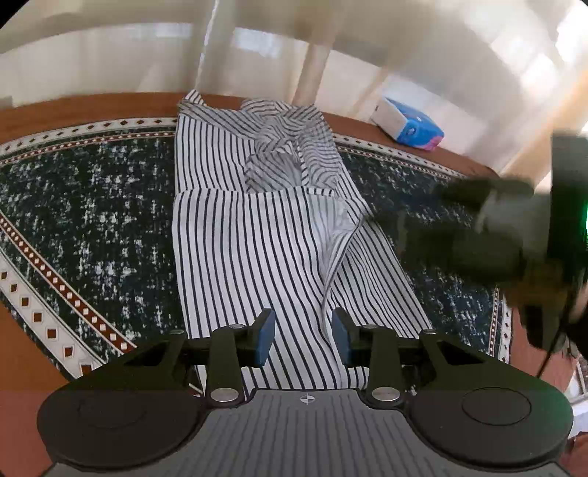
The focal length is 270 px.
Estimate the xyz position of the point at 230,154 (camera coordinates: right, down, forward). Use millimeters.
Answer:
(-72, -93, 257)

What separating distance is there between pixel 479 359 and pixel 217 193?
0.22m

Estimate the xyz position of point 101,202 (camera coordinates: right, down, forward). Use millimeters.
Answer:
(-187, -42, 201)

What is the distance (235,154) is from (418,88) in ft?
1.44

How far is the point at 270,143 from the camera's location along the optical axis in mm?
278

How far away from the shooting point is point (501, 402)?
46 mm

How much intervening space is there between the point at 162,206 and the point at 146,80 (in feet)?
0.82

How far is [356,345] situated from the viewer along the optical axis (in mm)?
88

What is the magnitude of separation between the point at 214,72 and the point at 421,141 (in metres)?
0.40

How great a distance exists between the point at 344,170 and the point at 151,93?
311 mm

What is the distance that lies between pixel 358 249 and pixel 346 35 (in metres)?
0.36

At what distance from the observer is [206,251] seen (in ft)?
0.63

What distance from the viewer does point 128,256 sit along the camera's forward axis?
0.619 ft

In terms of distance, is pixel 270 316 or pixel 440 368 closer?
pixel 440 368

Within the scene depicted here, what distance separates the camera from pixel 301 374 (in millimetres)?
167

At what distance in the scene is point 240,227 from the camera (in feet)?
0.70

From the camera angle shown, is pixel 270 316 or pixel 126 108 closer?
pixel 270 316

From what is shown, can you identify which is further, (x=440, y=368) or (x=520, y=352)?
(x=520, y=352)

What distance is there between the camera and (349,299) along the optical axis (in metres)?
0.21

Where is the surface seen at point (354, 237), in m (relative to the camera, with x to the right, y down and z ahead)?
(0.048, -0.010, 0.255)

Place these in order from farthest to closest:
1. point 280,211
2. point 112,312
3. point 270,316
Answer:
point 280,211 > point 112,312 > point 270,316

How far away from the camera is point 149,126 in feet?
0.90

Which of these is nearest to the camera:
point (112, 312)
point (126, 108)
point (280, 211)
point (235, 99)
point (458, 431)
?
point (458, 431)
